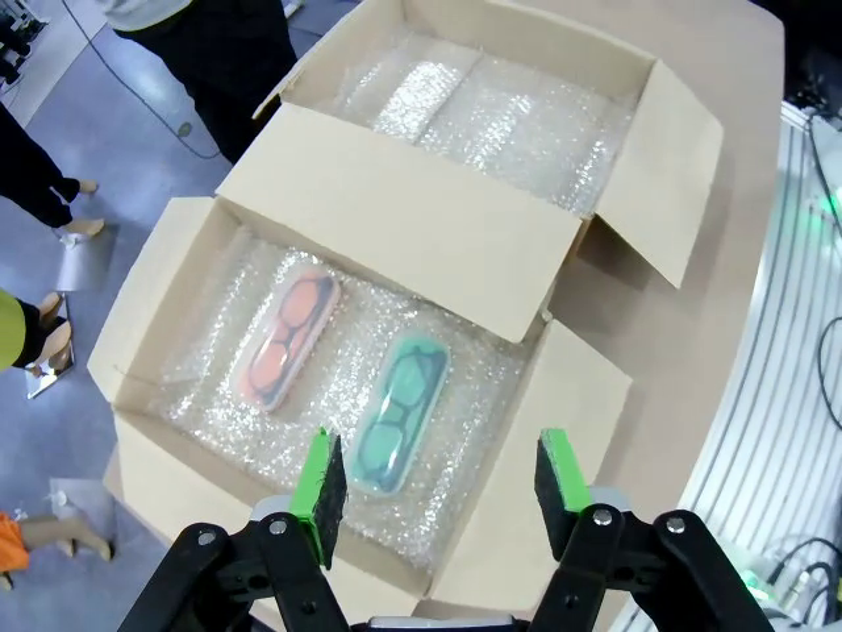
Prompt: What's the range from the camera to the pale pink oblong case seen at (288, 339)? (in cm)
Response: It's 50.6 cm away.

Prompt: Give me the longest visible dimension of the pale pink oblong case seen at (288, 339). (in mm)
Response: around 168 mm

